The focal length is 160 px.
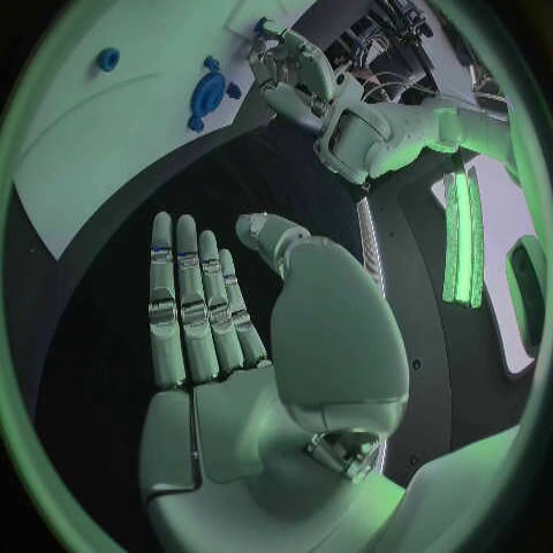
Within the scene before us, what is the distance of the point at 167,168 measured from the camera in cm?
19.4

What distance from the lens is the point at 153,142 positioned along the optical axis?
0.135m

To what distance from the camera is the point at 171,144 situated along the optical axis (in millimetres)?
171

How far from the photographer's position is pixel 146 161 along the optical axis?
14.6cm

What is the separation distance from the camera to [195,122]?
0.172 meters

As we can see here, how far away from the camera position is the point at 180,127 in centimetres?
16.2

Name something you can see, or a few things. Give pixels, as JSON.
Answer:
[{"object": "gear", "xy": [210, 92]}]

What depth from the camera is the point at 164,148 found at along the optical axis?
6.39 inches

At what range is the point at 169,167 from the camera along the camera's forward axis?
0.198m
